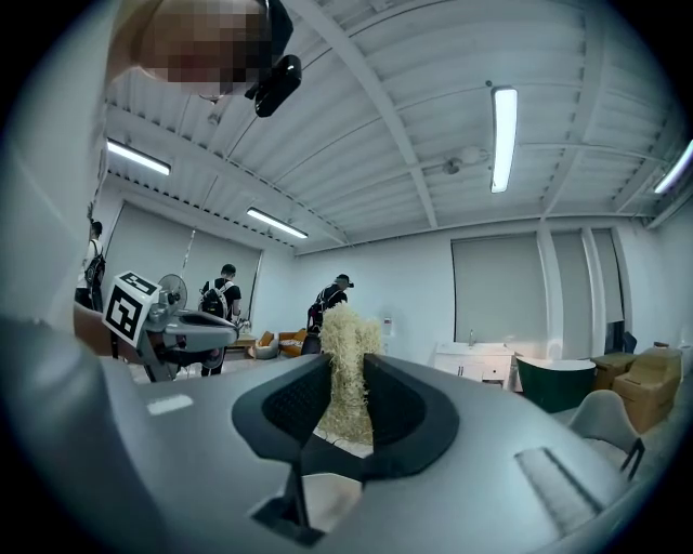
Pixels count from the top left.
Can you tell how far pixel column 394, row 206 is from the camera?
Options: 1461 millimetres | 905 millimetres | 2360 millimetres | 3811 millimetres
2360 millimetres
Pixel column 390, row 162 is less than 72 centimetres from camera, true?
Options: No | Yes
No
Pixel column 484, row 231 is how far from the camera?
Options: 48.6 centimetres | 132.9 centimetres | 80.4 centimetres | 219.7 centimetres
219.7 centimetres
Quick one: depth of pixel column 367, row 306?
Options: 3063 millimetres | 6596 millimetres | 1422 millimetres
3063 millimetres
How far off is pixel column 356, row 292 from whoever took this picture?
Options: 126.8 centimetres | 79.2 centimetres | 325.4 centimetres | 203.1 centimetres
325.4 centimetres
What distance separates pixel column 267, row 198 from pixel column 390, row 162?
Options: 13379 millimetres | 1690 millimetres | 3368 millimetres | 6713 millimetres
1690 millimetres
